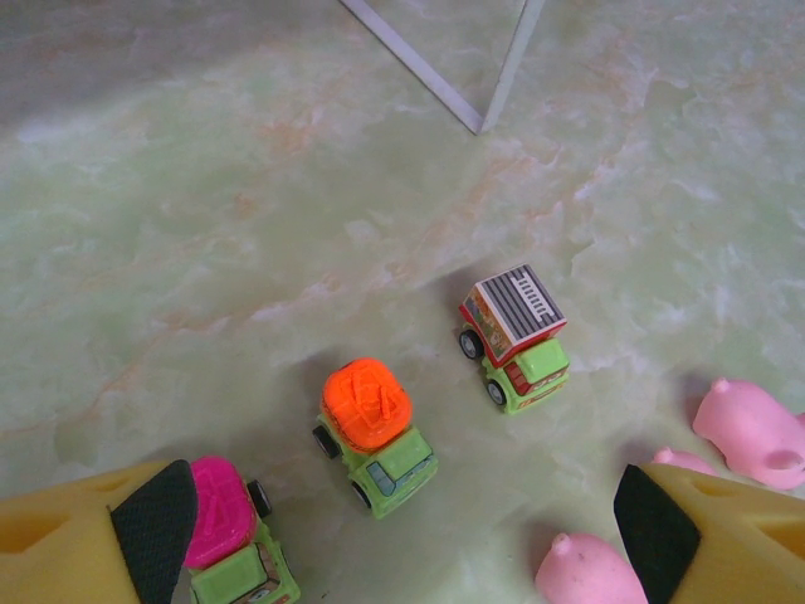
**In this picture, how far from the camera is the orange-topped truck at (365, 427)?**
6.3 inches

